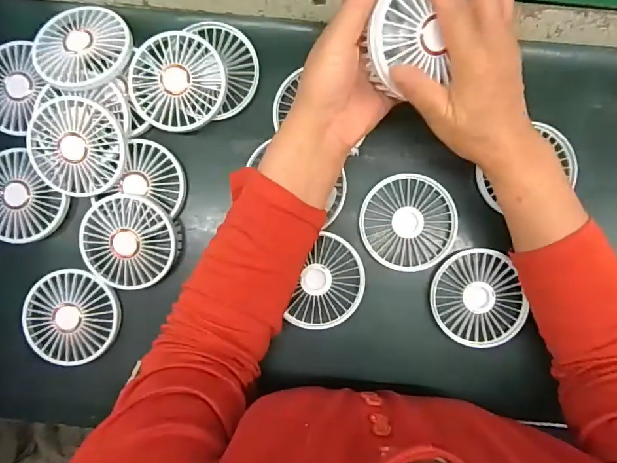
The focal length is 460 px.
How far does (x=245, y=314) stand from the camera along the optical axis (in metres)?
0.366

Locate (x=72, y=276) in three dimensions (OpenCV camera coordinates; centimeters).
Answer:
(-22.4, 4.3, 43.8)

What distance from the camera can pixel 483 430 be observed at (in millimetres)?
310

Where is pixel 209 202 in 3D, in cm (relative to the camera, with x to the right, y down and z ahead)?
(-9.8, -2.9, 45.5)

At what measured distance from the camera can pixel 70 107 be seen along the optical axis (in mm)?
411

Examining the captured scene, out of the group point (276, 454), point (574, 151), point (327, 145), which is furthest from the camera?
point (574, 151)

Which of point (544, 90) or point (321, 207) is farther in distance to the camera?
point (544, 90)

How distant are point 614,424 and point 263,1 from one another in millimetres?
448

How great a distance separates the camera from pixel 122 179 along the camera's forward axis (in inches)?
16.93

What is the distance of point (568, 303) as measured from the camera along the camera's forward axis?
36.5 cm

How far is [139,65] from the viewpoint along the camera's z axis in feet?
1.388

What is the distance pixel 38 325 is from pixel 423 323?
14.75 inches

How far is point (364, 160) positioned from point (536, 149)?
15.2cm

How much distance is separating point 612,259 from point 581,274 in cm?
2.9

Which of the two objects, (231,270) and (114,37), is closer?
(231,270)

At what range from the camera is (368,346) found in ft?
1.511

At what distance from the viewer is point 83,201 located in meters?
0.448

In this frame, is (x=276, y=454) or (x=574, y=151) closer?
(x=276, y=454)

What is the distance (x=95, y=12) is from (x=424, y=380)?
467mm

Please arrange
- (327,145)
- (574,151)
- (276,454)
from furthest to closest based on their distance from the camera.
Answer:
(574,151), (327,145), (276,454)

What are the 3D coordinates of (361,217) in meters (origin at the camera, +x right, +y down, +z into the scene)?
(0.050, -0.013, 0.428)

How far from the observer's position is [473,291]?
16.70 inches

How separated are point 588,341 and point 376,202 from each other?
20.6 cm
